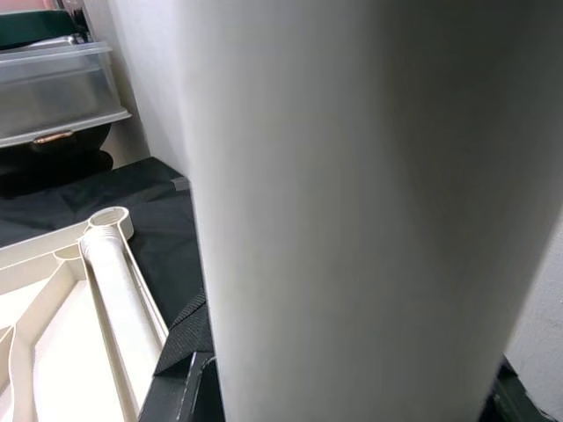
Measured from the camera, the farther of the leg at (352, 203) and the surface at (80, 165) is the surface at (80, 165).
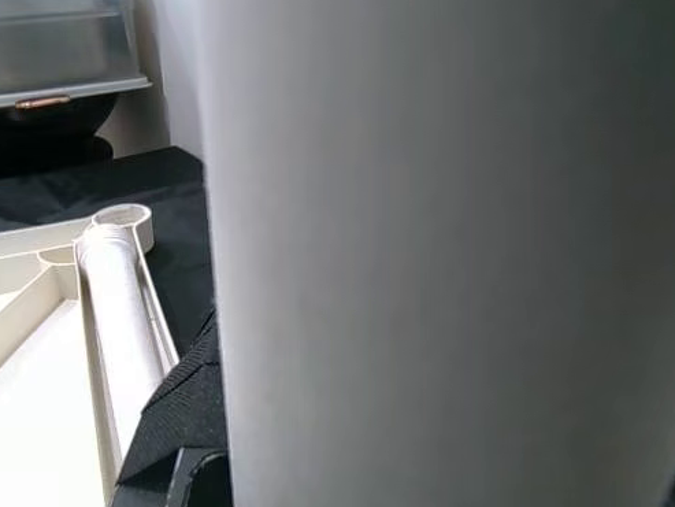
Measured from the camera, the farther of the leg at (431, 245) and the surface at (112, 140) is the surface at (112, 140).
